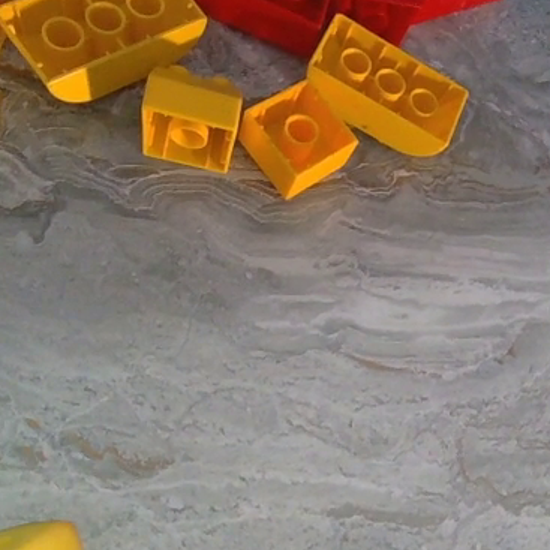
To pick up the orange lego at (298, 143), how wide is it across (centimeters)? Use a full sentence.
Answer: To grasp the orange lego at (298, 143), the gripper must open about 3.5 cm.
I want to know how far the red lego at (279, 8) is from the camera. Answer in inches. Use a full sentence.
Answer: The range from the camera to the red lego at (279, 8) is 9.0 in.
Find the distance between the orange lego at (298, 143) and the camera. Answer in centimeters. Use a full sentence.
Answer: From where the picture was taken, the orange lego at (298, 143) is about 22.0 cm away.
